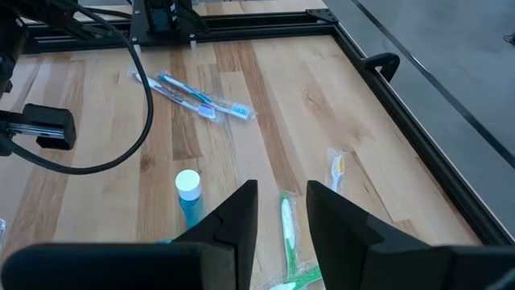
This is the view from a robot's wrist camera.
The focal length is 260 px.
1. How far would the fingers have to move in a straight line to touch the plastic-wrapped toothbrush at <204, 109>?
Around 0.321 m
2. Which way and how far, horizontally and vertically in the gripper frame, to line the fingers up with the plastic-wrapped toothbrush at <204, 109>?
0.093 m left; 0.035 m down
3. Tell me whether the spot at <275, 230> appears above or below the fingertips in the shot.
Below
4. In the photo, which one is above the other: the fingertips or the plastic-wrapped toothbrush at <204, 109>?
The plastic-wrapped toothbrush at <204, 109>
